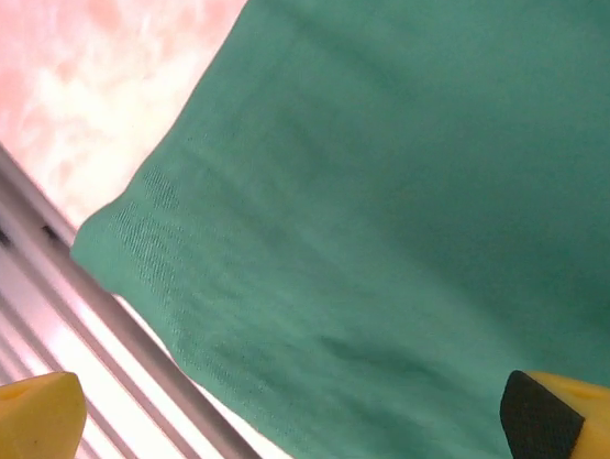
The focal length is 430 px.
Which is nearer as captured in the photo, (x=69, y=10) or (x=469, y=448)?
(x=469, y=448)

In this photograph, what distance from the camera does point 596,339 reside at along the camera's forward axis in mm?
162

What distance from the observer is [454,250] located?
17.6 cm

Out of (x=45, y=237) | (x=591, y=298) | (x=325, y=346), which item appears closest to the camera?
(x=591, y=298)

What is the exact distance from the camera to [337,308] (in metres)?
0.19

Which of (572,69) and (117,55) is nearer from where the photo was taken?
(572,69)

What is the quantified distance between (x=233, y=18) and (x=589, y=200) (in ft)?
0.56

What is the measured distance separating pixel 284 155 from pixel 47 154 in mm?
141

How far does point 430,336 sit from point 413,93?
10.0 cm

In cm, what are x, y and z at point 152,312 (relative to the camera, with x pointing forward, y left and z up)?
(22.1, 7.9, -4.3)

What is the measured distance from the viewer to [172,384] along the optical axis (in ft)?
0.72

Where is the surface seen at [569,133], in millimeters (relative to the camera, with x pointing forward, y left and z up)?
(163, -99, 36)

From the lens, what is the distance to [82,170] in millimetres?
230

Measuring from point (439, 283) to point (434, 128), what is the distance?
2.48 inches

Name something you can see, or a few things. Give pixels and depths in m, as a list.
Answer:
- rail [19,292]: 0.246 m
- pants [403,204]: 0.181 m

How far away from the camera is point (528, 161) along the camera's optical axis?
16.6 centimetres

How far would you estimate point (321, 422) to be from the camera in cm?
19.7

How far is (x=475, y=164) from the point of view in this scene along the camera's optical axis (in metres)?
0.17
